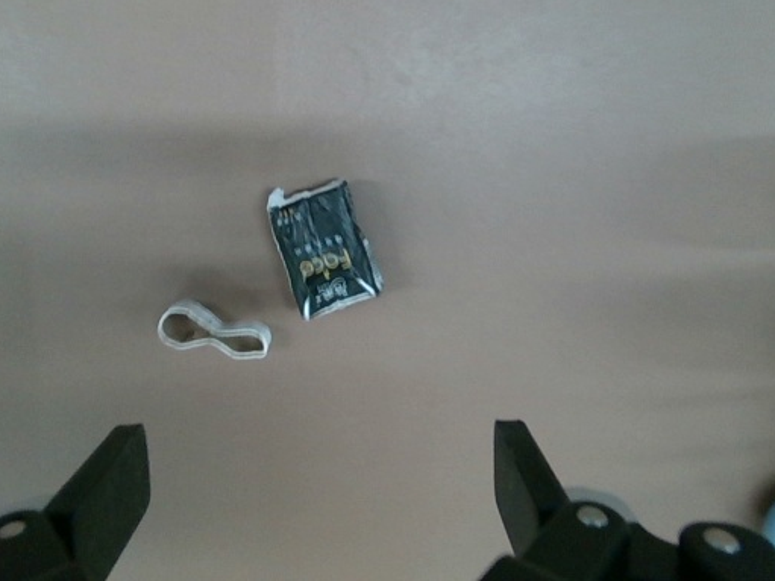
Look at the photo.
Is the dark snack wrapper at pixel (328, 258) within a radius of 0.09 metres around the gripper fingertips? no
